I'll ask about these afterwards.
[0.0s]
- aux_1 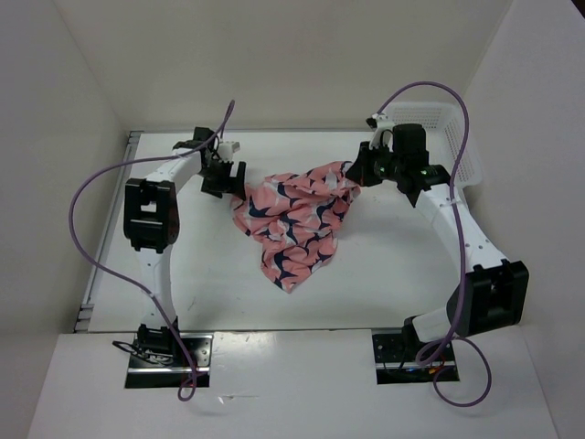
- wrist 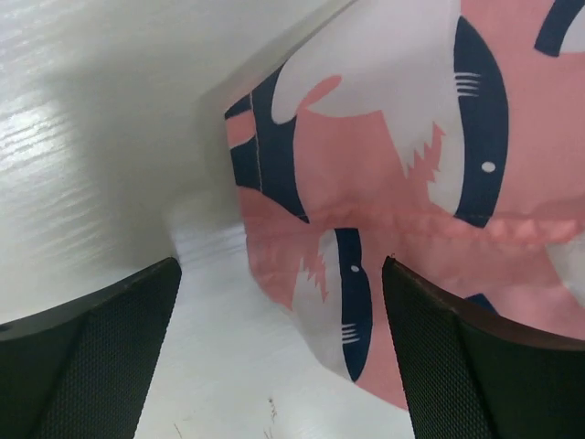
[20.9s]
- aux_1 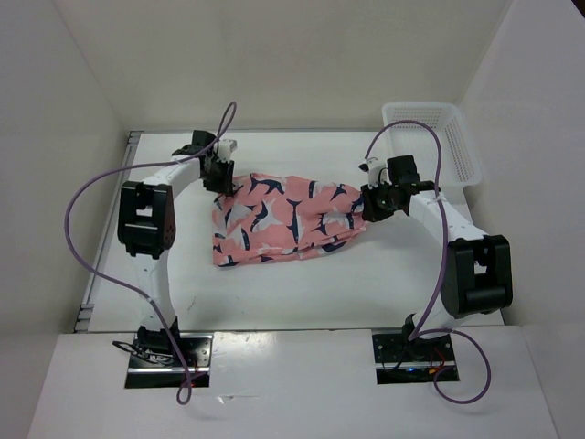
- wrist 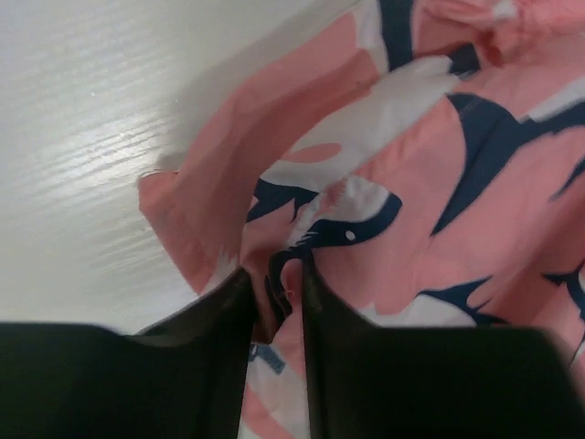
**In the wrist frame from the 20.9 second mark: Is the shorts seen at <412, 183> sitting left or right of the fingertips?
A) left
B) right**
B

